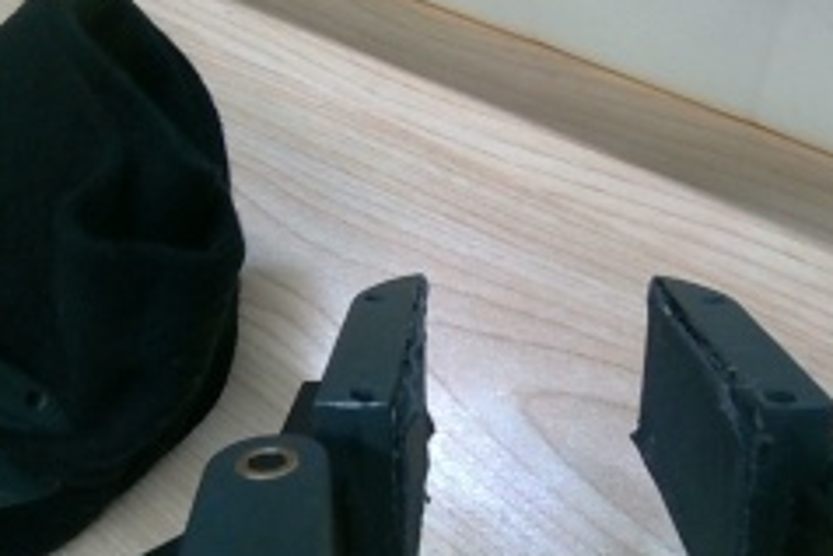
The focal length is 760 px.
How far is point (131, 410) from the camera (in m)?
0.13
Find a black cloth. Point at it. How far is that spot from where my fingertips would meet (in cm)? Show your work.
Where the fingertips would meet: at (530, 347), depth: about 11.2 cm
Black cloth: at (33, 194), depth: about 11.6 cm
Ahead = object depth - fingertip depth = 11.6 - 11.2 = 0.4 cm
Right of the fingertips: about -7.6 cm
Down from the fingertips: about -2.3 cm
Straight-line distance = sqrt(ahead^2 + right^2 + down^2) = sqrt(0.4^2 + (-7.6)^2 + (-2.3)^2) = 8.0 cm
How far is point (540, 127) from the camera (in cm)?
18.3
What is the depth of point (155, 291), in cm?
12.0
